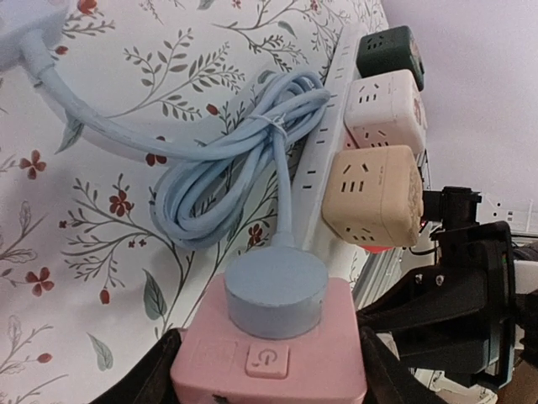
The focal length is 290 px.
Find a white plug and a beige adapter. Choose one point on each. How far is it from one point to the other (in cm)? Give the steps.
White plug: at (383, 115), depth ≈ 20.4 cm
Beige adapter: at (372, 201), depth ≈ 16.9 cm
Gap across the image ≈ 7.0 cm
Depth gap = 20.4 - 16.9 = 3.5 cm
Distance = sqrt(gap across the image^2 + depth gap^2) = sqrt(7.0^2 + 3.5^2) = 7.8 cm
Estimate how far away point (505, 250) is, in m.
0.116
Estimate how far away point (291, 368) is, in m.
0.074
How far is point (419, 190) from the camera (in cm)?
18.8
